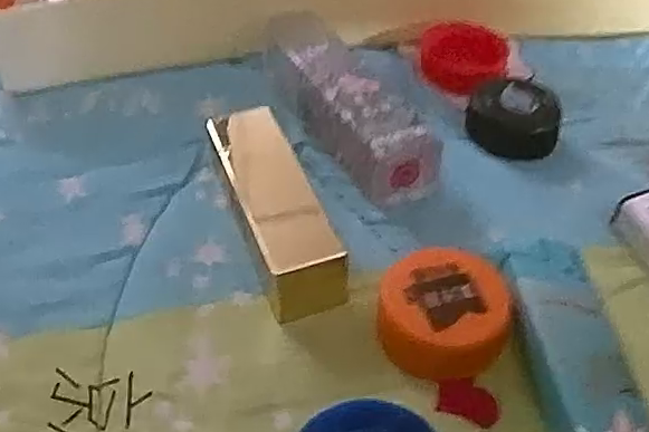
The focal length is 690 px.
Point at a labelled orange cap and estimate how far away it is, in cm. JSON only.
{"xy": [444, 314], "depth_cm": 14.7}
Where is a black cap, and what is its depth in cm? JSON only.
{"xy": [514, 120], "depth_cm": 19.4}
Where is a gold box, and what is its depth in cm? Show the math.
Position in the image: (280, 228)
Edges: (245, 224), (317, 196)
Size in the image = √((317 - 245)² + (224 - 196)²) = 77 px
True size ≈ 1.8 cm
Distance = focal length · true size / size in the image = 690 · 1.8 / 77 = 16.1 cm
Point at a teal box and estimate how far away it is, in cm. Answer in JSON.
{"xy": [607, 401], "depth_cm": 13.4}
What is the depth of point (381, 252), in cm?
17.5
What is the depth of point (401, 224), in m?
0.18
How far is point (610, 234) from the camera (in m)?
0.18
